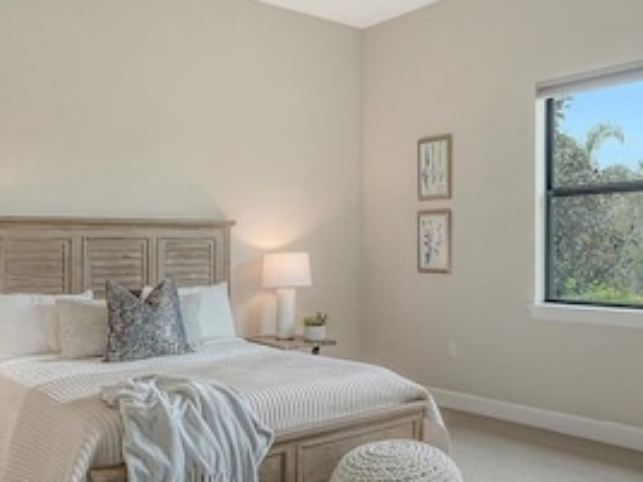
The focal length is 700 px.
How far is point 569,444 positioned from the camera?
4114 mm

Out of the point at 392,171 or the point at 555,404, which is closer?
the point at 555,404

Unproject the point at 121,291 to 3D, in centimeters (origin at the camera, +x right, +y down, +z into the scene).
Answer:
(-108, 28, 407)

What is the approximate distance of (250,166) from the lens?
17.9ft

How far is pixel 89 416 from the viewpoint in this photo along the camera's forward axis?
2756 millimetres

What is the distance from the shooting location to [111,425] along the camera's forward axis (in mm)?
2694

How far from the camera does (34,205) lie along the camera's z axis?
456 centimetres

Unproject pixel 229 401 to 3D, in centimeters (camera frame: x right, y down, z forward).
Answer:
(-36, 67, 296)

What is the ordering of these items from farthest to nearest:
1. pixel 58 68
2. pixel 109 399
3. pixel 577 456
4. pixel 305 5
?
1. pixel 305 5
2. pixel 58 68
3. pixel 577 456
4. pixel 109 399

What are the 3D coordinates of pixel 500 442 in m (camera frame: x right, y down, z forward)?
(1.13, 1.26, 4.23)

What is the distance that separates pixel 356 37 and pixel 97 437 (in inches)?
171

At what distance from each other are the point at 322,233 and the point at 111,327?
7.33 ft

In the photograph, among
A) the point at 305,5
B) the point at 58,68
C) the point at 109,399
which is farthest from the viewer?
the point at 305,5

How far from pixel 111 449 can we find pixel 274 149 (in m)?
3.28

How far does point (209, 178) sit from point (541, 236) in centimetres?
241

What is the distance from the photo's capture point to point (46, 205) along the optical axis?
4.60 metres

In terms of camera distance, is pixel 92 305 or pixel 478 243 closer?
pixel 92 305

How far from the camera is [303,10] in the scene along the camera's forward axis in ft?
18.6

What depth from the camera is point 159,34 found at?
16.5 feet

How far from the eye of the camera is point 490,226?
4.91 m

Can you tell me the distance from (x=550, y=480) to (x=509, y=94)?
103 inches

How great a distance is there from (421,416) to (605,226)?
6.04 ft

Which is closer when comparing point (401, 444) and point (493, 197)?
point (401, 444)
